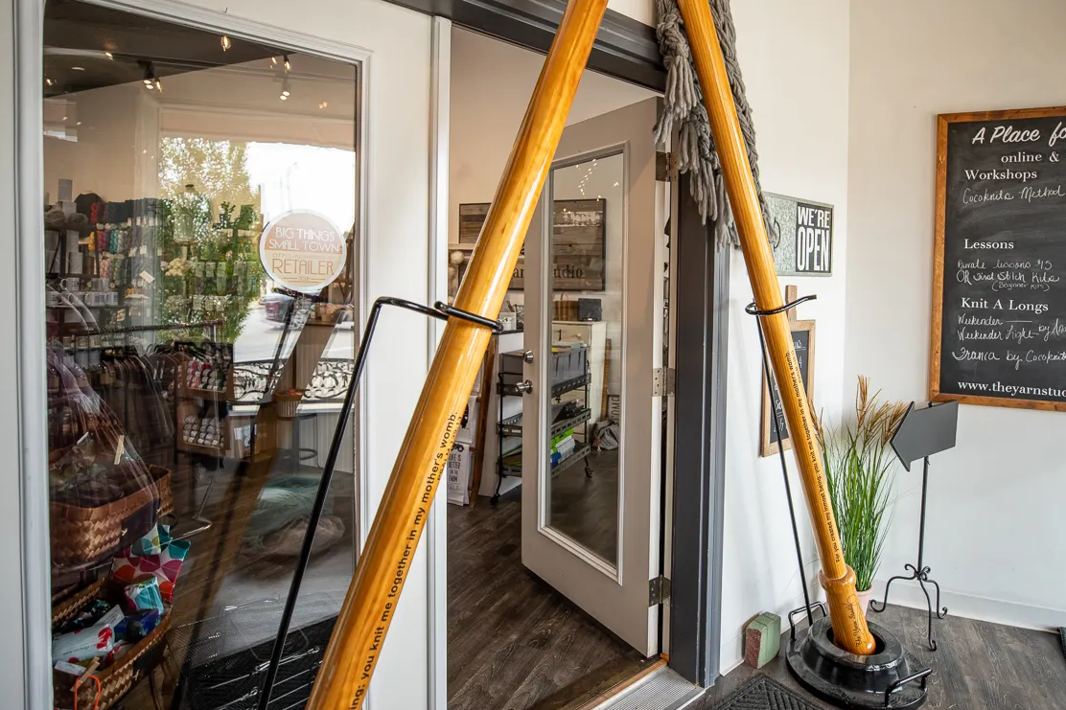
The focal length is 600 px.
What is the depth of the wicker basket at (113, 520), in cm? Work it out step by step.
Edges: (50, 529), (169, 486)
Real span ~ 19.6 cm
Apparent span = sqrt((169 - 50)**2 + (529 - 486)**2) = 127 px
Depth = focal length * real span / apparent span = 600 * 19.6 / 127 = 92.6 cm
